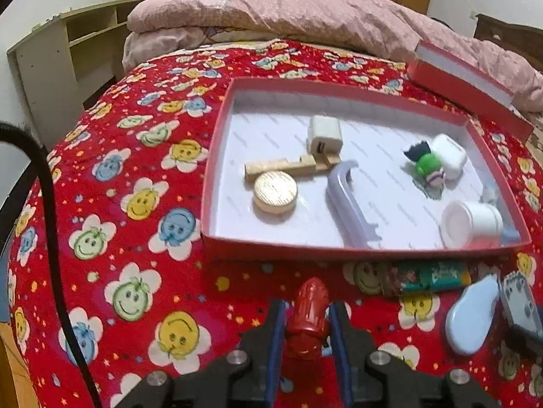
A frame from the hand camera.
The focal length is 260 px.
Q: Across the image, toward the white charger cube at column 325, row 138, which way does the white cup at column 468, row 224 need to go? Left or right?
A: left
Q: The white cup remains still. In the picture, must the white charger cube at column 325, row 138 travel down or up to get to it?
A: down
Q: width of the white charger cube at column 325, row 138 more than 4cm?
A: nope
